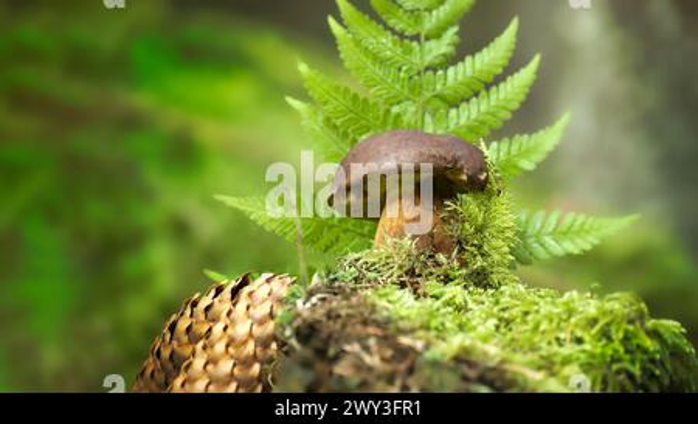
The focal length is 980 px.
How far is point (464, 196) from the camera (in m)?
0.390
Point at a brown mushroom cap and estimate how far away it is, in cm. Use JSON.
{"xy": [414, 151], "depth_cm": 36.7}
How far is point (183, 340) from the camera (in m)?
0.349
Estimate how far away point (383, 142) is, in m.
0.373
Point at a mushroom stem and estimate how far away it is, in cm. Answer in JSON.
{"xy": [414, 216], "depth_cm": 38.7}
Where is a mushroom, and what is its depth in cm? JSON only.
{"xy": [414, 187], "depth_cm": 38.6}
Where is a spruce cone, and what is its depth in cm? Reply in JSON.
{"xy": [219, 340], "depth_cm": 33.4}
